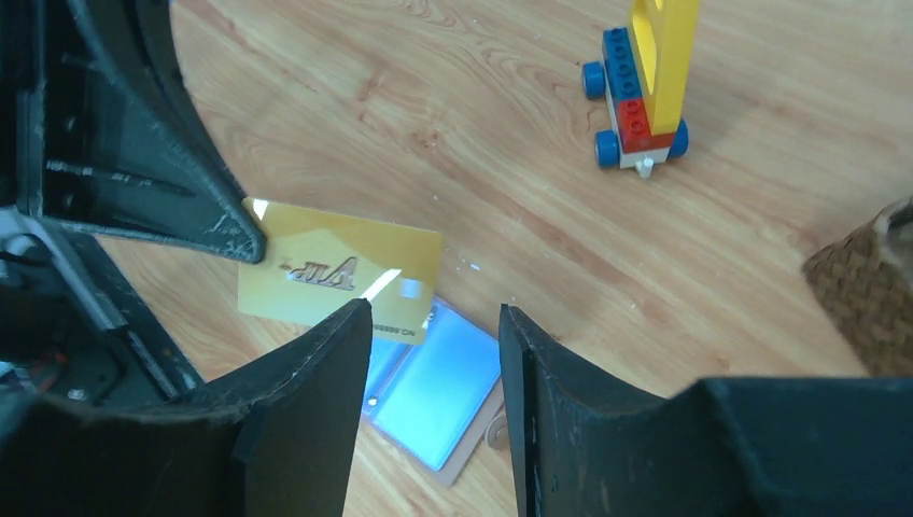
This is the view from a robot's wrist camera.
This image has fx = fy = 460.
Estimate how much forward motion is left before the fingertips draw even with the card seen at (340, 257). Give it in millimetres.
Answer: 42 millimetres.
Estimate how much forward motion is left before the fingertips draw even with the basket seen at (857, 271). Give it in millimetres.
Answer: 70 millimetres.
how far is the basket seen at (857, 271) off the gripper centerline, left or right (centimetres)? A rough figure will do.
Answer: Right 22 centimetres.
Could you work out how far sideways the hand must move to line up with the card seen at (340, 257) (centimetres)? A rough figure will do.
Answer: Left 4 centimetres.
